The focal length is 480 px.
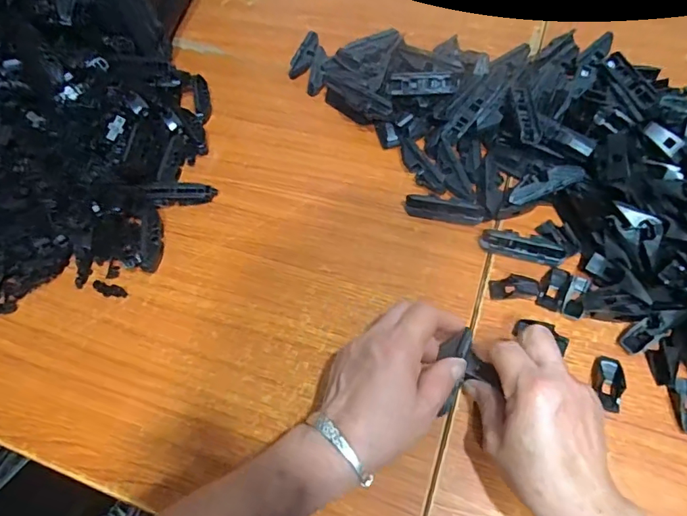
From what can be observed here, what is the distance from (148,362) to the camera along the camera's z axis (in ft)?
1.375

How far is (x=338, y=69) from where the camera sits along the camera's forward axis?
588 mm

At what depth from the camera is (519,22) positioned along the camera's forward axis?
640 millimetres

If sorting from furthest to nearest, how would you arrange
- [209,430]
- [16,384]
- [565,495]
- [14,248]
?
[14,248], [16,384], [209,430], [565,495]

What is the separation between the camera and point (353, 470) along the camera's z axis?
0.297 m

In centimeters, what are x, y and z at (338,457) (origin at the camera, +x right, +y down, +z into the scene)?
(-0.3, 12.3, 29.6)

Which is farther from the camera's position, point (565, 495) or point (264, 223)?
point (264, 223)

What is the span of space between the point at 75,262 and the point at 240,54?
342mm

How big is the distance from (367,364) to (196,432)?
0.520ft

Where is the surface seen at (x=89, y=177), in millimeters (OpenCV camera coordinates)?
(-251, -79, 474)

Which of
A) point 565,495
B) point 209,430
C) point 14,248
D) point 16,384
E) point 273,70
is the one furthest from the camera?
point 273,70

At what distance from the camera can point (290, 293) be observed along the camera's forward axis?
0.438 meters

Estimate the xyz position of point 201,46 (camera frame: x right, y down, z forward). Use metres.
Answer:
(-0.192, -0.285, 0.649)

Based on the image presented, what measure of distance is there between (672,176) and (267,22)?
1.788 feet

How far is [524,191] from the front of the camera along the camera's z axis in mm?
449

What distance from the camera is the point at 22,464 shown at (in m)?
0.677

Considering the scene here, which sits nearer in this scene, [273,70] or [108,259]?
[108,259]

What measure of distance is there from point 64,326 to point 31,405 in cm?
7.4

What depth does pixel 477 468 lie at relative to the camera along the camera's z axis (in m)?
0.353

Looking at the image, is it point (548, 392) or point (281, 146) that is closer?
point (548, 392)

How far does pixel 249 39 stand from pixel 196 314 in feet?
1.361

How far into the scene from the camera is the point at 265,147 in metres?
0.544

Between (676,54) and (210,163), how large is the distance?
1.892 ft
